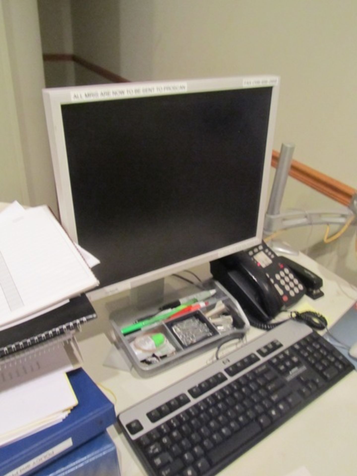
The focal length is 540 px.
**Using depth, how far is the black keyboard key at pixel (233, 442) from the green pen at pixel (155, 318)?**
~25.0 centimetres

**Give me the range from the camera to the black desk phone.**
Looks like 96.7 centimetres.

**Which one's further back, the black keyboard key at pixel (233, 442) or the red pen at pixel (192, 308)?**
That would be the red pen.

